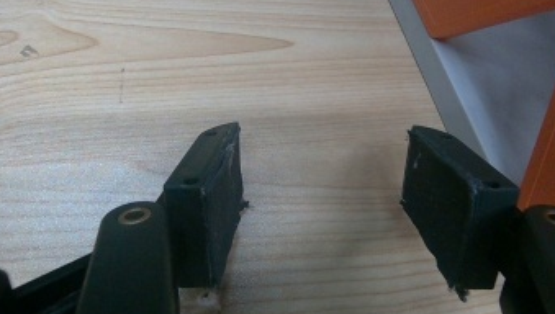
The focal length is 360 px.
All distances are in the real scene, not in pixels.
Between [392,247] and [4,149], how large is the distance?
118 mm

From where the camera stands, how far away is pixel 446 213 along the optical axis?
0.074 metres

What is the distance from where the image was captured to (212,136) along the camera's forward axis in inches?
3.50

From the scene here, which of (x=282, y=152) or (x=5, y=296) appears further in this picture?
(x=282, y=152)

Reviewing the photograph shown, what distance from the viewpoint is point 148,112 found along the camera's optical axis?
0.118 meters

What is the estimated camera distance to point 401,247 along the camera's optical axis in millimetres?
107

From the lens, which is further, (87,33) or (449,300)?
(87,33)

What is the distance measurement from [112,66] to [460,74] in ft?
0.419

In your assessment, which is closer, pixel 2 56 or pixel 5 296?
pixel 5 296

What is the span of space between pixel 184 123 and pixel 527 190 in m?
0.106

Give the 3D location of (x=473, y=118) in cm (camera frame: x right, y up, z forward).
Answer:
(6.9, 1.4, 12.1)

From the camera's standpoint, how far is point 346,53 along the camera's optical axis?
0.472ft

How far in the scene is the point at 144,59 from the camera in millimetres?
128

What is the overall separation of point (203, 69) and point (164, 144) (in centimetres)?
3.4

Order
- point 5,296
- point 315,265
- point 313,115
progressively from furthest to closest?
1. point 313,115
2. point 315,265
3. point 5,296

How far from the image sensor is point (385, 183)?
0.117 m

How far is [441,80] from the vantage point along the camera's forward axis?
133 millimetres

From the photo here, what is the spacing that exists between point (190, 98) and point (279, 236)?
0.056 meters

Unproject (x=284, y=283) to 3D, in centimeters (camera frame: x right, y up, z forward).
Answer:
(0.2, -3.4, 9.8)

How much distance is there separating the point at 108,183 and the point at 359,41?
0.110 meters

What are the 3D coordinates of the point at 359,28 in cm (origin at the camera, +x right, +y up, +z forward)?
(3.6, 5.6, 15.2)

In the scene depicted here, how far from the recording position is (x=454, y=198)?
0.232ft

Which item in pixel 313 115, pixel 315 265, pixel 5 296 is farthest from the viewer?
pixel 313 115
